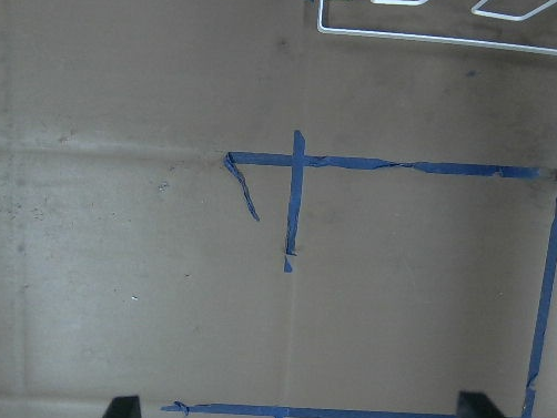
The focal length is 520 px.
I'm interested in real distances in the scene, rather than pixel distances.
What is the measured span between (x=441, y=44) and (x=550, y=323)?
10.92 inches

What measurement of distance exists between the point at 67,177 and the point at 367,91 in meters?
0.275

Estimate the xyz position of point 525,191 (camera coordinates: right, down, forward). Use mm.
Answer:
(221, -16, 472)

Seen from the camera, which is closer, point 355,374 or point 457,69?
point 457,69

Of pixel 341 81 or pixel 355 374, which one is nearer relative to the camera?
pixel 341 81

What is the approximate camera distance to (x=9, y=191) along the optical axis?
1.480 feet

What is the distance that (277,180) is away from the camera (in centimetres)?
46.1

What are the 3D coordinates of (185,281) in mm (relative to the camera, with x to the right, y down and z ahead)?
(-85, 66, 471)

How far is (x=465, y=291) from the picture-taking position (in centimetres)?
48.4

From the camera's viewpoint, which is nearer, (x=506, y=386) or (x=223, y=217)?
(x=223, y=217)

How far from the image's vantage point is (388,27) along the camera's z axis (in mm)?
445

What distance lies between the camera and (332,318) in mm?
482

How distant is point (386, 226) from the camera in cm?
47.1

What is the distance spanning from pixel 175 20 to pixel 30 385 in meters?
0.363

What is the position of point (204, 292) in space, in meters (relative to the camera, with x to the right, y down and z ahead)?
(-0.068, 0.077, 0.473)

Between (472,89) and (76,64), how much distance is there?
0.342m

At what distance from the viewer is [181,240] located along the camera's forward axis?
465mm

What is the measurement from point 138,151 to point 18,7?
155 mm

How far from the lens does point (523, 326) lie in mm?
491

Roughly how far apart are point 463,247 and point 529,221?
6.4 cm

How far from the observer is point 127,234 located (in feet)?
1.515
